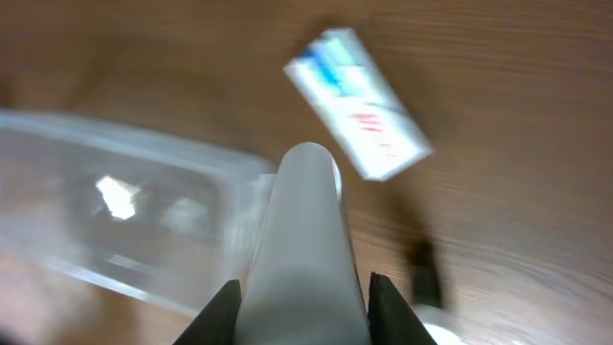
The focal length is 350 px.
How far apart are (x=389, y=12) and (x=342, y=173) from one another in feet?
0.478

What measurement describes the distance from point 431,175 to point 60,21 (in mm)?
439

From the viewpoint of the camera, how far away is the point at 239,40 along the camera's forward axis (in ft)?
1.103

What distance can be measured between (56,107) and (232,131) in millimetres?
241

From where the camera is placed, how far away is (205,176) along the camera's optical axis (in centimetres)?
37.5

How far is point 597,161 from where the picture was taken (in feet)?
0.919

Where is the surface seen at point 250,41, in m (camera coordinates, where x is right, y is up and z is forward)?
(-0.054, 0.126, 0.333)

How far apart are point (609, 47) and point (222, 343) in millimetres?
332

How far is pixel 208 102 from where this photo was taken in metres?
0.357

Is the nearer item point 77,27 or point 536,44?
point 536,44

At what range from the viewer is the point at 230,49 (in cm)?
34.0

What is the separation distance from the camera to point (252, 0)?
1.068ft

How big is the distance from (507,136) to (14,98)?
0.560 metres

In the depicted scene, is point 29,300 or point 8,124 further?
point 29,300

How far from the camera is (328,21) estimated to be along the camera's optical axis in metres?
0.312

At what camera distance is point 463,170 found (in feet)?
1.006

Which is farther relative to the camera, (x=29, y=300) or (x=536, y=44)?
(x=29, y=300)

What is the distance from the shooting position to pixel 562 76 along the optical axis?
0.903ft

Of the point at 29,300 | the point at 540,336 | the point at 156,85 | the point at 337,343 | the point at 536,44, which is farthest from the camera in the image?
the point at 29,300

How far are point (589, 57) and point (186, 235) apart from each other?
404 millimetres

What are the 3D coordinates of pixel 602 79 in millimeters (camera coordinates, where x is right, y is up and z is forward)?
(220, 69, 269)

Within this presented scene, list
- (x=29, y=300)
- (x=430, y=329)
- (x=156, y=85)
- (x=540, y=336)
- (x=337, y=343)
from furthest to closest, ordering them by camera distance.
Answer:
(x=29, y=300), (x=156, y=85), (x=540, y=336), (x=430, y=329), (x=337, y=343)

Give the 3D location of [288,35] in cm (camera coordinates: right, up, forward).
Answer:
(-1.7, 12.7, 32.3)
